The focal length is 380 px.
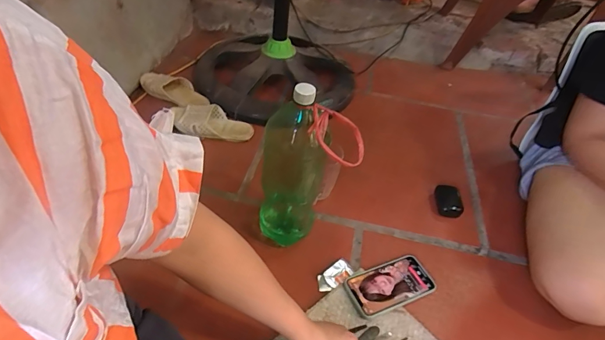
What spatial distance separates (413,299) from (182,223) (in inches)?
19.80

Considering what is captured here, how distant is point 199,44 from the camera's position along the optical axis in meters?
1.27

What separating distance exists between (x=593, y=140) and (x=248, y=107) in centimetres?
74.3

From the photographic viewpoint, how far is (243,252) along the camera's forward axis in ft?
1.36

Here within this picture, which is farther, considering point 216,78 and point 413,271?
point 216,78

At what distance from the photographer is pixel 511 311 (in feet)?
2.22

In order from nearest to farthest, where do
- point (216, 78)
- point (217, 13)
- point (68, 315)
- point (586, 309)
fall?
point (68, 315), point (586, 309), point (216, 78), point (217, 13)

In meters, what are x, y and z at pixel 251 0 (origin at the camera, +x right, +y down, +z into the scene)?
(-0.177, -0.579, 1.279)

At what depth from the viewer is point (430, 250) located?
0.75 m

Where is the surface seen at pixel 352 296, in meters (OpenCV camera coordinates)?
(0.085, 0.218, 0.655)

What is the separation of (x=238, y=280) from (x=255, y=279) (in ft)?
0.08

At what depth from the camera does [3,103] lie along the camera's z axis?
0.548ft

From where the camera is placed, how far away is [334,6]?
133.9 centimetres

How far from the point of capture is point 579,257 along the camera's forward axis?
0.60 meters

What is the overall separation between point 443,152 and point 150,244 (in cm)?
78.4

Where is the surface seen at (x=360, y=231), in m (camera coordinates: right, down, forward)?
(0.118, 0.125, 0.773)

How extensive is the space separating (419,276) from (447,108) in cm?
59.9

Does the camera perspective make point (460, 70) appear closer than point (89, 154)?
No

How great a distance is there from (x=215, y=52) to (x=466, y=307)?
92.8cm

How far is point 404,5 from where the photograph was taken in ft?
4.72

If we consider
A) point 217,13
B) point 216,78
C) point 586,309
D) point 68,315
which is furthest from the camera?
point 217,13

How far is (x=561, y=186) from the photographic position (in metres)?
0.72

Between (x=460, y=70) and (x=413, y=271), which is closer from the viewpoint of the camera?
(x=413, y=271)
